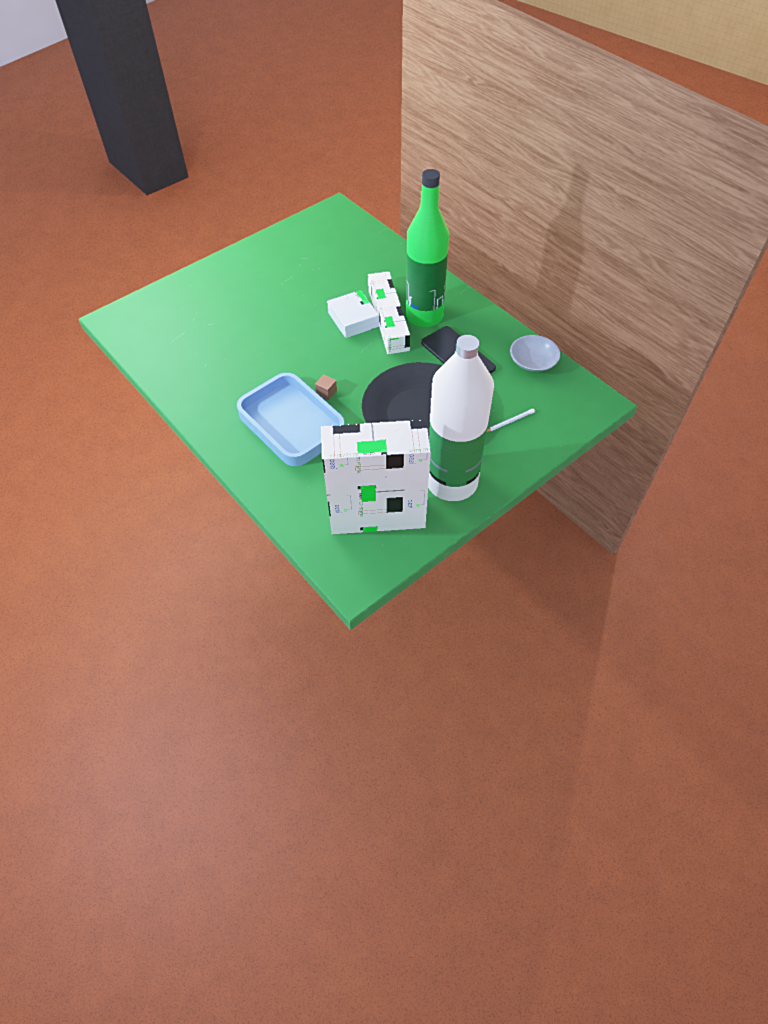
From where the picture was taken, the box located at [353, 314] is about one hundred forty-four centimetres away.
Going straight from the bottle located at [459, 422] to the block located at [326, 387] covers thirty-six centimetres.
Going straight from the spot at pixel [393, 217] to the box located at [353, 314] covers one hundred sixty-four centimetres.
